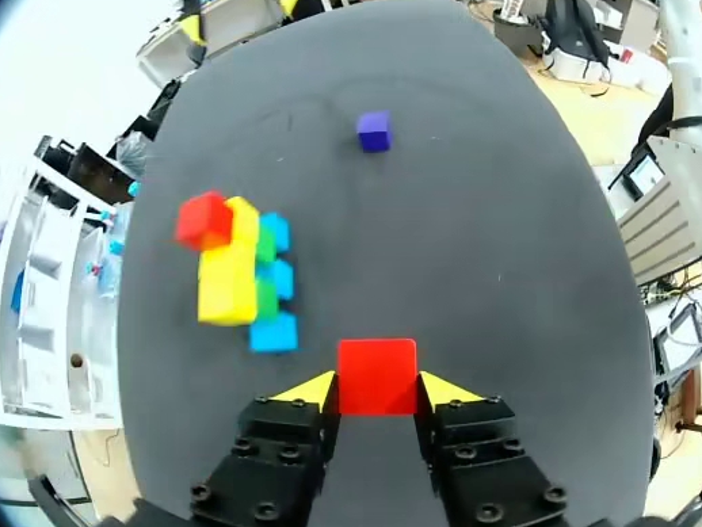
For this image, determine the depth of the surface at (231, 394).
25.4 centimetres.

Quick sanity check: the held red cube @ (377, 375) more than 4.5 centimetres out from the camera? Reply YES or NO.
YES.

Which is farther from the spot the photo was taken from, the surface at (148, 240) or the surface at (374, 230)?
The surface at (148, 240).

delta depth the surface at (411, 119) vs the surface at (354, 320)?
5.1 centimetres.

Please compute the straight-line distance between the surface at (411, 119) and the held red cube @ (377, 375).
29.0 centimetres.

